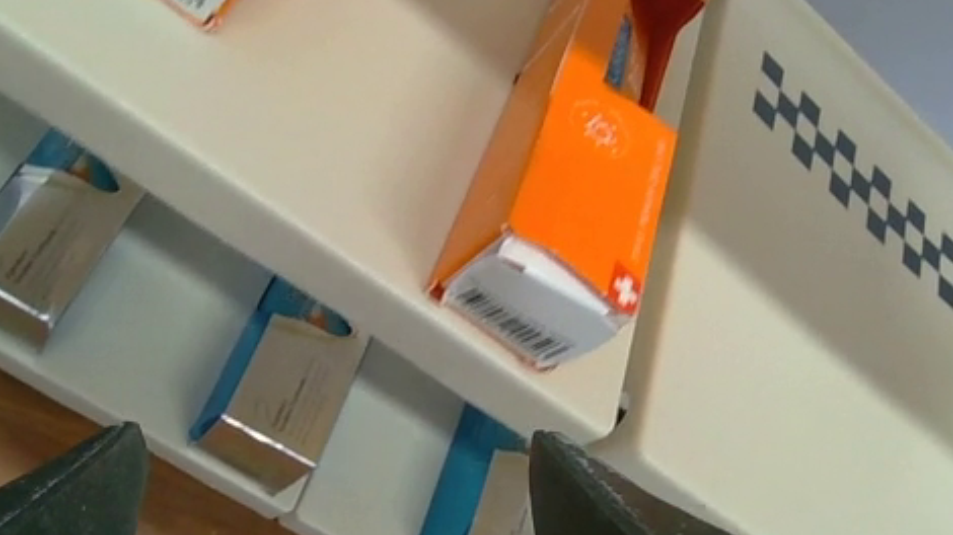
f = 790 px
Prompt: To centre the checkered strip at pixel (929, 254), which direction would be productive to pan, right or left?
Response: right

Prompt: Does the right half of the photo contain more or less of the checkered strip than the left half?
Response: more

